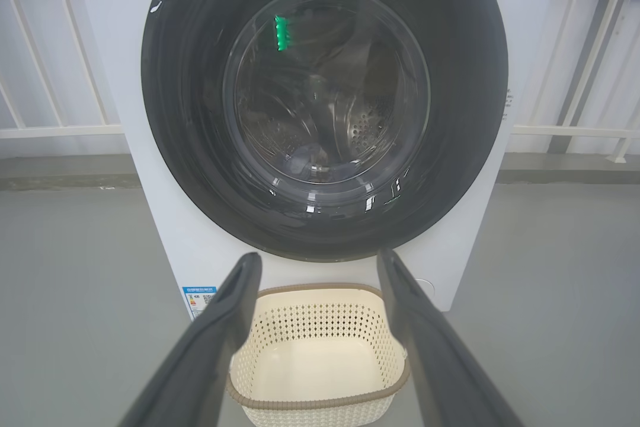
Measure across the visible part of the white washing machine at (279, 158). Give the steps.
Real span ~ 58.2 cm
Opposite edges: (133, 158), (501, 158)
Span in the image = 501 - 133 = 368 px
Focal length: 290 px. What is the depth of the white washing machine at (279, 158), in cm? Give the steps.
Depth = focal length * real span / span in the image = 290 * 58.2 / 368 = 45.9 cm
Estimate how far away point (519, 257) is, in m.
0.844
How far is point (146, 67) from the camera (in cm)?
34.0
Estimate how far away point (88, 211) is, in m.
1.043
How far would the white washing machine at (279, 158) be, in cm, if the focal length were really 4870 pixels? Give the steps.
Depth = focal length * real span / span in the image = 4870 * 58.2 / 368 = 770.2 cm
